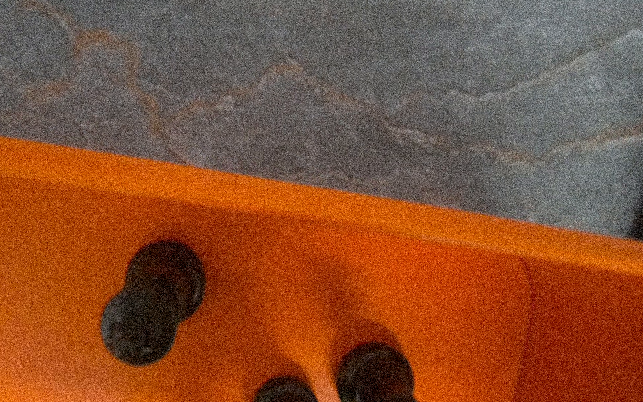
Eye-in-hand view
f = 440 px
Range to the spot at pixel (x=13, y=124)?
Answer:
Seen from the camera, the spot at pixel (x=13, y=124) lies at a depth of 4.0 inches.
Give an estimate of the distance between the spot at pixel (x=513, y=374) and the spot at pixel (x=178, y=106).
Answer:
Taking depth into account, the spot at pixel (x=513, y=374) and the spot at pixel (x=178, y=106) are 4.4 inches apart.
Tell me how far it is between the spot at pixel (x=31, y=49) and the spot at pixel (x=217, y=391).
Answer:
A straight line from the spot at pixel (x=31, y=49) to the spot at pixel (x=217, y=391) would be 3.7 inches long.
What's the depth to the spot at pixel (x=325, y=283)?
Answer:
The distance between the lens and the spot at pixel (x=325, y=283) is 4.5 inches.
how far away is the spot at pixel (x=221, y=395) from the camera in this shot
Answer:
In this image, the depth of the spot at pixel (x=221, y=395) is roughly 4.4 inches.
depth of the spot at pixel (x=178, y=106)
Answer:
The distance from the camera to the spot at pixel (x=178, y=106) comes out to 4.3 inches.
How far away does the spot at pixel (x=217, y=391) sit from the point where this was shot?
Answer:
The spot at pixel (x=217, y=391) is at a depth of 4.4 inches.
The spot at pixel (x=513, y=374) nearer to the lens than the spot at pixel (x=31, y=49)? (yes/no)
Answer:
No
